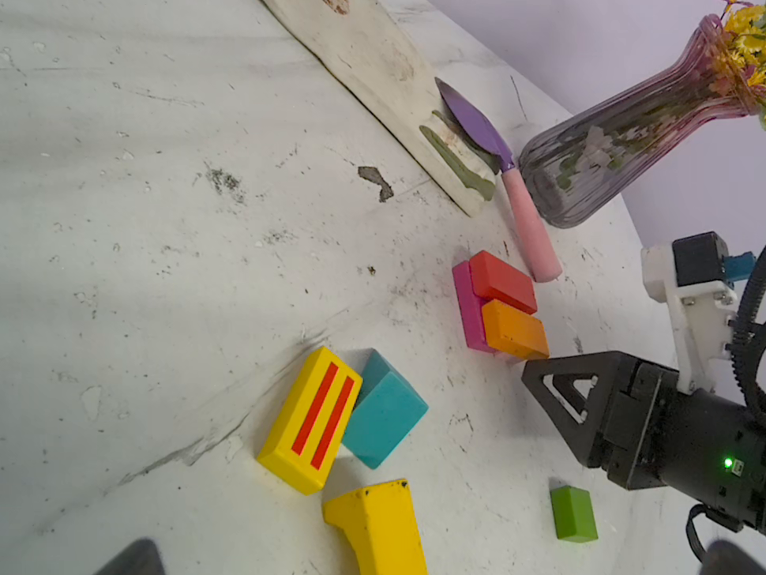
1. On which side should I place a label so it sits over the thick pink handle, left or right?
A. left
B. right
B.
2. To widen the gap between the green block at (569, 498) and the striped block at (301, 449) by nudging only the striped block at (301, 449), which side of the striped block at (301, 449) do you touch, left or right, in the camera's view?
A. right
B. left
A.
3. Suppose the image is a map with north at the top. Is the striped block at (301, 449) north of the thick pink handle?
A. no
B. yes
A.
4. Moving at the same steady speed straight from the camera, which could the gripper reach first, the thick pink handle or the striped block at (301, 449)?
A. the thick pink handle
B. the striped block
B.
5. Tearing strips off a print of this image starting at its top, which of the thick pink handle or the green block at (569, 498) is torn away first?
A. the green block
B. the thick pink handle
B.
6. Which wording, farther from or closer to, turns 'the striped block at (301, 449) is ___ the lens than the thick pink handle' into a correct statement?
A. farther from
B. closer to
B.
